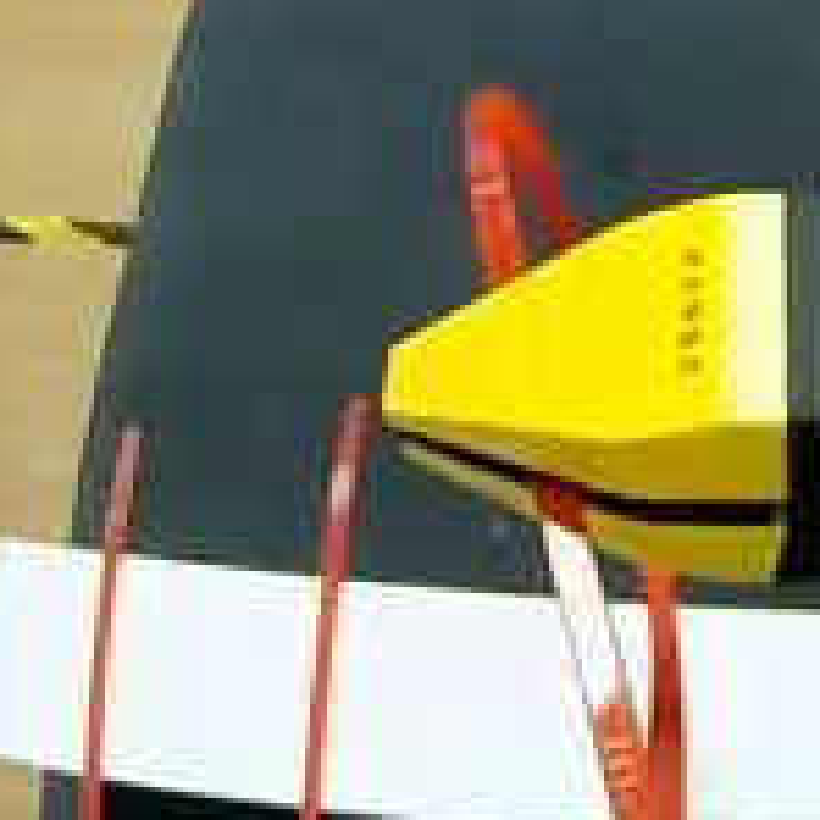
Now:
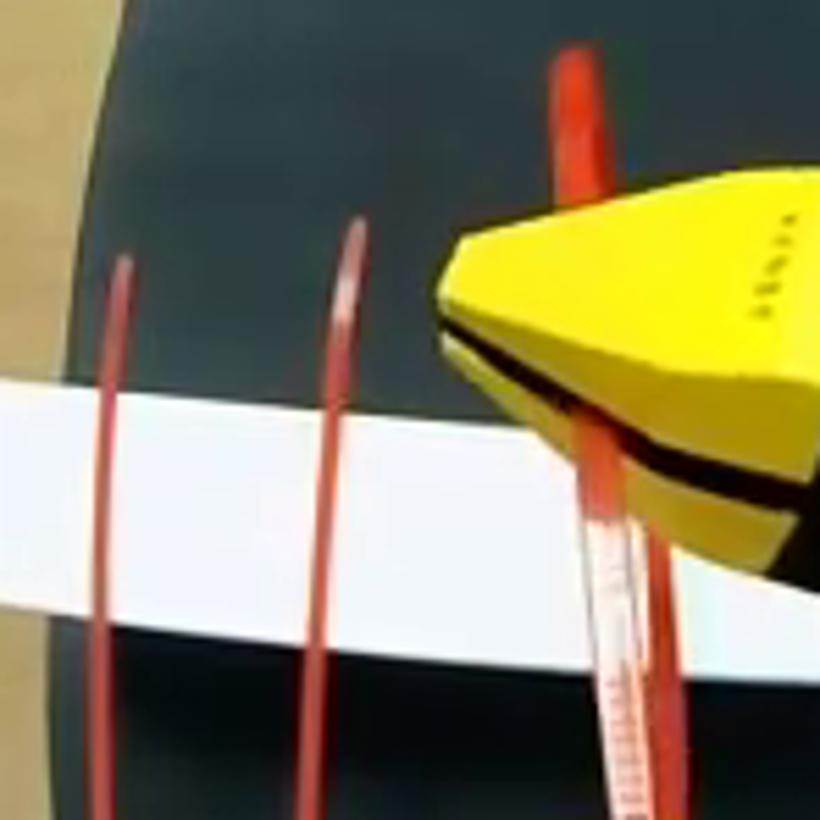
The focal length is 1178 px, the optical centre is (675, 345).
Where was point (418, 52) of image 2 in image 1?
[414, 276]
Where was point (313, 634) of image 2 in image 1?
[308, 791]
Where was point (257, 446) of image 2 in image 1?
[257, 608]
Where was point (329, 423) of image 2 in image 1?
[327, 588]
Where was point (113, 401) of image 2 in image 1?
[117, 562]
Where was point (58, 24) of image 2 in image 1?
[59, 298]
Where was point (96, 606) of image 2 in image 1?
[89, 761]
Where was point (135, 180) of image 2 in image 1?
[143, 388]
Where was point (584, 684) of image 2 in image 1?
out of view
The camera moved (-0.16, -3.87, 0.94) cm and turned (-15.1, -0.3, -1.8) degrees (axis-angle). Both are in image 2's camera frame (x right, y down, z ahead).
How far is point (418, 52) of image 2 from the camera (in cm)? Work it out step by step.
In image 1: (414, 276)
Lens distortion: too large to triangulate
Depth ≈ 42.5 cm
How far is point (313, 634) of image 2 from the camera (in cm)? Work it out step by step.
In image 1: (308, 791)
Lens distortion: too large to triangulate
Depth ≈ 28.6 cm
